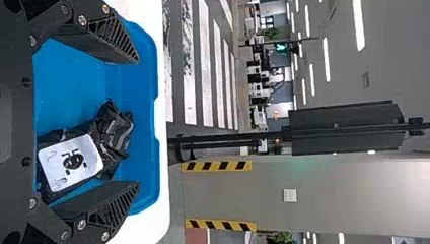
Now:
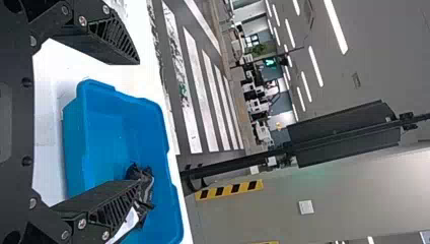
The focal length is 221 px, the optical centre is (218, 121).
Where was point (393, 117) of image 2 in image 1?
[401, 120]
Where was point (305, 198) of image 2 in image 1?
[291, 187]
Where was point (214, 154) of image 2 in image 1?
[208, 128]
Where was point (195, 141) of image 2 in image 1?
[190, 112]
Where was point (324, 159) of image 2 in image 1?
[319, 150]
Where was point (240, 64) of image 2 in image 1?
[250, 44]
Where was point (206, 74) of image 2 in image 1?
[213, 47]
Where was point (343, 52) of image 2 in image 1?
[359, 49]
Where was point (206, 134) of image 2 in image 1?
[203, 107]
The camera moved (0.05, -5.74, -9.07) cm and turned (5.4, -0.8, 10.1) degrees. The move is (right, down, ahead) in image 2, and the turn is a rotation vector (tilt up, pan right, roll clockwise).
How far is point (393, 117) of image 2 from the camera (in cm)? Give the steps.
Same point in image 1: (401, 120)
Lens distortion: small
Corrected for the turn = (401, 120) rotated by (-5.4, 0.8, -10.1) degrees = (404, 108)
Parallax in x = 404 - 393 = 11 px
Pixels from centre = 404 - 218 = 186 px
Depth = (focal length * move right - pixels from centre * move ahead) / parallax = (221 * 0.05 - 186 * (-9.07)) / 11 = (11.05 - (-1687.02)) / 11 = 1698.07 / 11 = 154.4 cm
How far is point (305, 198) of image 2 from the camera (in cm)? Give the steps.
Same point in image 1: (291, 187)
Lens distortion: small
Corrected for the turn = (291, 187) rotated by (-5.4, 0.8, -10.1) degrees = (309, 196)
Parallax in x = 309 - 305 = 4 px, too small to triangulate
Depth by eye ≈ 223.8 cm
